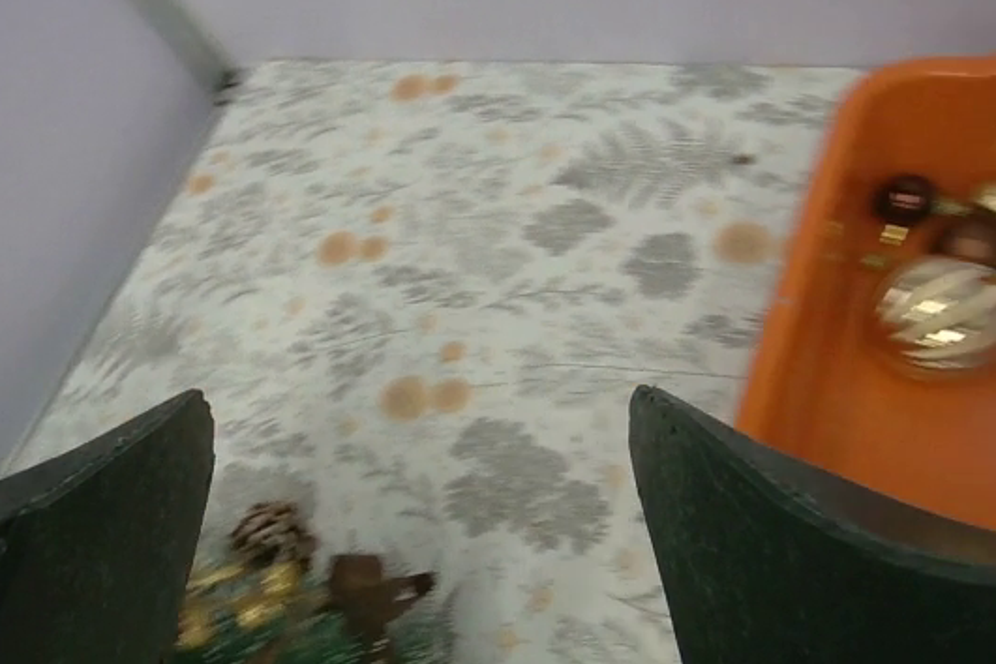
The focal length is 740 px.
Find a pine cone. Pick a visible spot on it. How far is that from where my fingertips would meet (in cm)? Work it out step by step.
Where the fingertips would meet: pixel (416, 411), depth ≈ 14.9 cm
Pine cone: pixel (271, 537), depth ≈ 31.2 cm
Ahead = object depth - fingertip depth = 31.2 - 14.9 = 16.3 cm
Right of the fingertips ≈ -6.4 cm
Down from the fingertips ≈ 7.5 cm
Distance = sqrt(ahead^2 + right^2 + down^2) = sqrt(16.3^2 + (-6.4)^2 + 7.5^2) = 19.0 cm
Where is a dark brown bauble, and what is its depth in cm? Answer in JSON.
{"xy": [978, 237], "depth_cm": 44.4}
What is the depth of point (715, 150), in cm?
60.3
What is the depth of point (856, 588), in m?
0.07
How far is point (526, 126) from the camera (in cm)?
69.2
